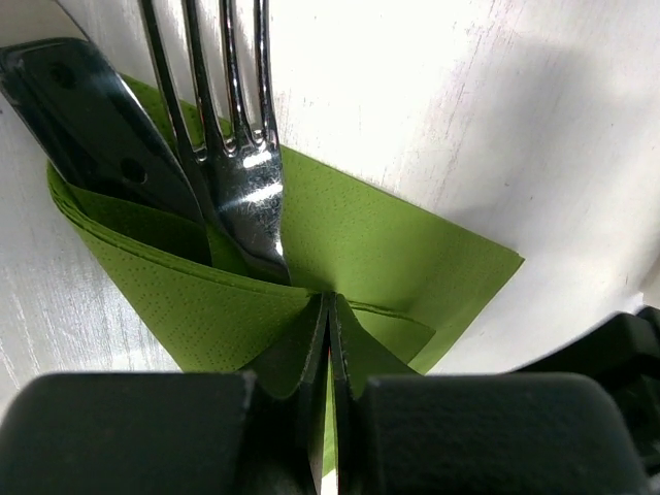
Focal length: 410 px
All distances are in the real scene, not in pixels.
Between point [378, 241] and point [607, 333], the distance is 8.8 centimeters.
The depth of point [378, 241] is 14.6 centimeters.
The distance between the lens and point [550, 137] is 16.4 centimeters.
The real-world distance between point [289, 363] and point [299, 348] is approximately 1.0 centimeters.
